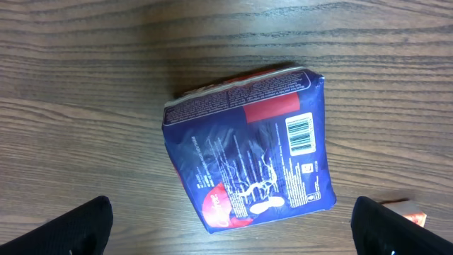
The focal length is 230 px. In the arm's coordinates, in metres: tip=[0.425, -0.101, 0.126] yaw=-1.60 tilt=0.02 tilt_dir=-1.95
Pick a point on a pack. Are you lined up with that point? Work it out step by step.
Pack: at (243, 126)
Spot straight below the gripper: (223, 129)
Error right in the picture ≈ 0.013 m
Error up in the picture ≈ 0.002 m
Picture right, in the arm's axes = (cos(yaw), sin(yaw)) = (cos(-1.60), sin(-1.60)) = (-0.029, -1.000)
Picture up, in the arm's axes = (-sin(yaw), cos(yaw)) = (1.000, -0.029)
Move = error right × picture right + error up × picture up = 0.013 × (-0.029, -1.000) + 0.002 × (1.000, -0.029) = (0.002, -0.013) m
Target = tip + move = (0.425, -0.101) + (0.002, -0.013) = (0.427, -0.114) m
Distance to move = √(0.002² + (-0.013)²) = 0.013 m
Lined up (within 0.02 m)? 0.013 < 0.02, so yes
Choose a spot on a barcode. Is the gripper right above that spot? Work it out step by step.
Barcode: at (299, 123)
Spot straight below the gripper: (223, 129)
Error right in the picture ≈ 0.052 m
Error up in the picture ≈ 0.005 m
Picture right, in the arm's axes = (cos(yaw), sin(yaw)) = (cos(-1.60), sin(-1.60)) = (-0.029, -1.000)
Picture up, in the arm's axes = (-sin(yaw), cos(yaw)) = (1.000, -0.029)
Move = error right × picture right + error up × picture up = 0.052 × (-0.029, -1.000) + 0.005 × (1.000, -0.029) = (0.003, -0.052) m
Target = tip + move = (0.425, -0.101) + (0.003, -0.052) = (0.428, -0.153) m
Distance to move = √(0.003² + (-0.052)²) = 0.052 m
Lined up (within 0.02 m)? 0.052 ≥ 0.02, so no
